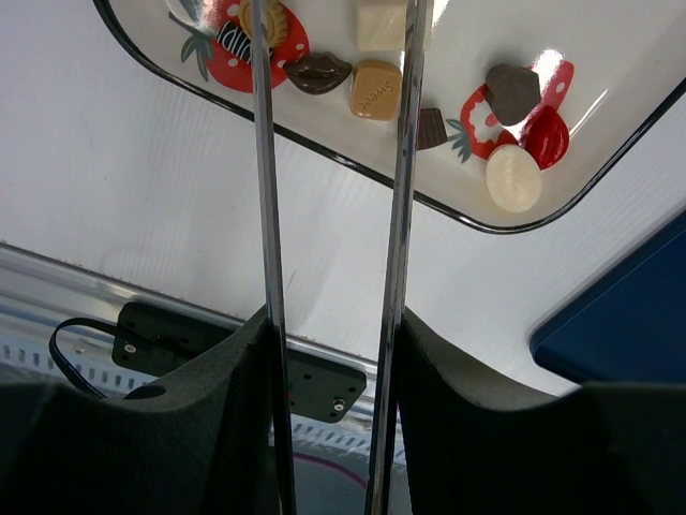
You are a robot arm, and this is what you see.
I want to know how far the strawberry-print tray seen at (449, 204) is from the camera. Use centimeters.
24.2 cm.
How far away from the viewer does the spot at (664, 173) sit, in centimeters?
24.0 cm.
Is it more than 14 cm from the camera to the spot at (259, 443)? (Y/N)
N.
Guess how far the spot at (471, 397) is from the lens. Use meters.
0.066 m.
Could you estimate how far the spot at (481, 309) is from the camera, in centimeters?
30.7 cm.
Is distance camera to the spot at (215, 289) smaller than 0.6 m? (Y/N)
Y.
